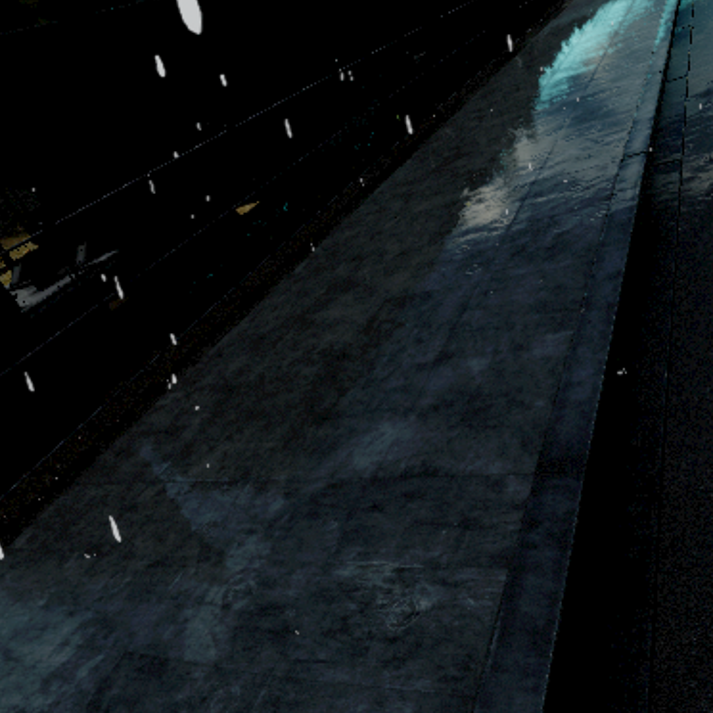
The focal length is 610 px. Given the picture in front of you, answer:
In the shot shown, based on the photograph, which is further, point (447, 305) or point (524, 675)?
point (447, 305)

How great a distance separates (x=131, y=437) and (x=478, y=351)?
4026mm

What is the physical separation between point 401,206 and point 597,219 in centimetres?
443

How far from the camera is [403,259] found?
8313 mm

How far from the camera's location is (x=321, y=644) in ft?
11.6

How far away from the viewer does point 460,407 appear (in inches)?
191

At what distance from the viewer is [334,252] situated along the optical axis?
32.6 feet

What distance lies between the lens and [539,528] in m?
3.46

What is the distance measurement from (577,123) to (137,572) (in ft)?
32.1

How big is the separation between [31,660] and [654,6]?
22110 millimetres

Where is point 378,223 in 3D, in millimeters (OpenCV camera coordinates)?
(427, -2225, 10298)

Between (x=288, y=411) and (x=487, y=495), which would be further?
(x=288, y=411)

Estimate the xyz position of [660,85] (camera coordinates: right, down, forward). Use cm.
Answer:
(544, -484, 1039)

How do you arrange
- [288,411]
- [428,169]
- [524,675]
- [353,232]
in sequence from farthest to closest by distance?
[428,169] > [353,232] > [288,411] > [524,675]

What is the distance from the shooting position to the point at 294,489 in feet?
16.1

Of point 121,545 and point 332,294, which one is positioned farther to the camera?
point 332,294

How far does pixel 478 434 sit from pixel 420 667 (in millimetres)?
1803

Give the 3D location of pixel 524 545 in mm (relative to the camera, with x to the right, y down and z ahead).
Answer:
(974, 1083, 3413)

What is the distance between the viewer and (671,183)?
285 inches

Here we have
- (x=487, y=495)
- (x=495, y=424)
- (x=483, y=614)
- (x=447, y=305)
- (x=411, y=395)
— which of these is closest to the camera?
(x=483, y=614)

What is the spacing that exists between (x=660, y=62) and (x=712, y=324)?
9583mm

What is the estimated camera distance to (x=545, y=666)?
2.78 meters

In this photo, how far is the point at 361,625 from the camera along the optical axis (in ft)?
11.5
